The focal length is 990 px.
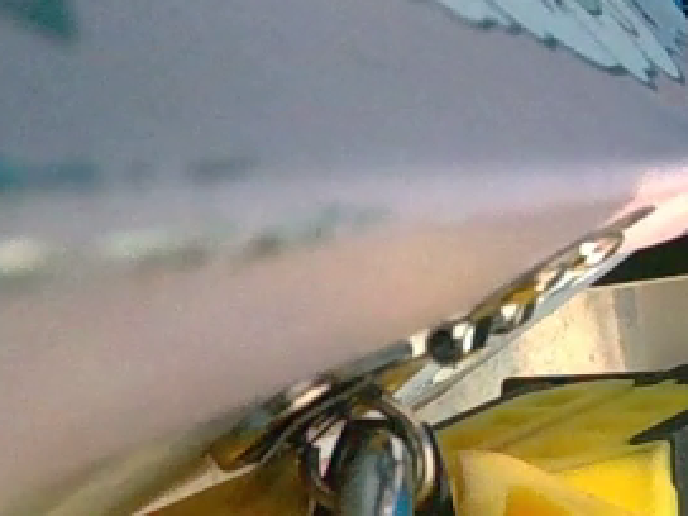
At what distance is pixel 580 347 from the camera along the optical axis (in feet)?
1.351

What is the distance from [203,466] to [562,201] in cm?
3.7

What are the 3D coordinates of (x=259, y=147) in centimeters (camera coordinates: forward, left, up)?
(5.5, 0.5, 0.6)

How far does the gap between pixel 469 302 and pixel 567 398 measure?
8.1 centimetres

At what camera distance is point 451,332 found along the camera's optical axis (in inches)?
3.55

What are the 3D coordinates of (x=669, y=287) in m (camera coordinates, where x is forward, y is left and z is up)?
(0.200, -0.066, -0.006)

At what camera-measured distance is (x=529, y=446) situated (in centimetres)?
13.5

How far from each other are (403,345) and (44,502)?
32mm

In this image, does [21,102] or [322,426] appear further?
[322,426]

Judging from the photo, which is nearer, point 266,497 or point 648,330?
point 266,497

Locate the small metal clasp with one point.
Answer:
(537, 289)

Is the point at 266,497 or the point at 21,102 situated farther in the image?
the point at 266,497

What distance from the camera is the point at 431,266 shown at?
0.245 feet

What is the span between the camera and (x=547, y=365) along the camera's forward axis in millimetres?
381

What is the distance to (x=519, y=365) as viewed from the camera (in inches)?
14.05

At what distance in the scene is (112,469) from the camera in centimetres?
7.0

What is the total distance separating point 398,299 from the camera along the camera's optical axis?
0.248 feet
